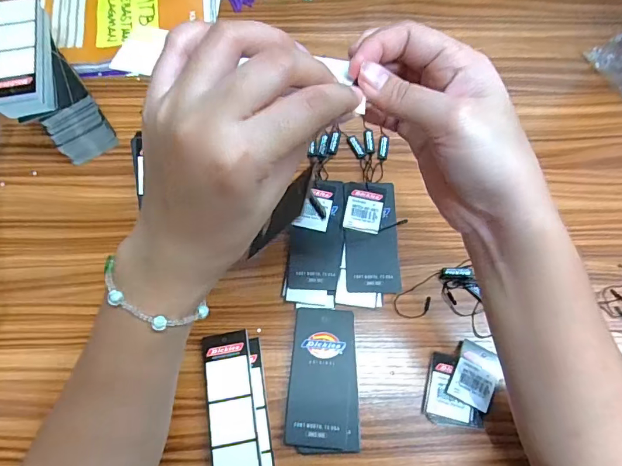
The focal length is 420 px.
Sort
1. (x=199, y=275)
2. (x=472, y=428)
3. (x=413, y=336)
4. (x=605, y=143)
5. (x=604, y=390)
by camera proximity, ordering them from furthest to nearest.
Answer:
(x=605, y=143) → (x=413, y=336) → (x=472, y=428) → (x=604, y=390) → (x=199, y=275)

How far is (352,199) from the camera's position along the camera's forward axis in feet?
1.333

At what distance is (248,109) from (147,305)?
109 millimetres

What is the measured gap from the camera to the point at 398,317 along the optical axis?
1.237ft

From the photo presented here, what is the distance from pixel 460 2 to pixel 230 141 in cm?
50.0

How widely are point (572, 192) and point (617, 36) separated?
217 millimetres

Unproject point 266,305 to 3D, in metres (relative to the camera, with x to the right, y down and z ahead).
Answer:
(-0.040, 0.067, 0.386)

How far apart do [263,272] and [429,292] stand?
15.5cm

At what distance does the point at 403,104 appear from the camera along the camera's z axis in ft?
0.651

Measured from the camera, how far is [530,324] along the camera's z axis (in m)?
0.230

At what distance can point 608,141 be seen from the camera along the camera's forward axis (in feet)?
1.435

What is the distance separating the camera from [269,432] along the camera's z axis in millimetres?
342

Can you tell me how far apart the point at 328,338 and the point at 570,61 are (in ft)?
1.392

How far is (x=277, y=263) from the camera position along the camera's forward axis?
40.1 centimetres

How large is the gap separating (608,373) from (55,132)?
473 mm

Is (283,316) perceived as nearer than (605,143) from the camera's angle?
Yes

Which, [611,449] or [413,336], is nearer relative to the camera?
[611,449]

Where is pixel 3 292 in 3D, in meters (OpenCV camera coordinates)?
(-0.278, 0.054, 0.387)

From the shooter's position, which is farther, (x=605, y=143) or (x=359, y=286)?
(x=605, y=143)

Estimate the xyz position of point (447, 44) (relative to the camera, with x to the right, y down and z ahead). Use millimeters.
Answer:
(67, -93, 204)

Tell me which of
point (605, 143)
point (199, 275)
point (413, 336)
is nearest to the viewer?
point (199, 275)

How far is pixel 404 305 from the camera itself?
1.245 feet

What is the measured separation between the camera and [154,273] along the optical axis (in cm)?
20.2
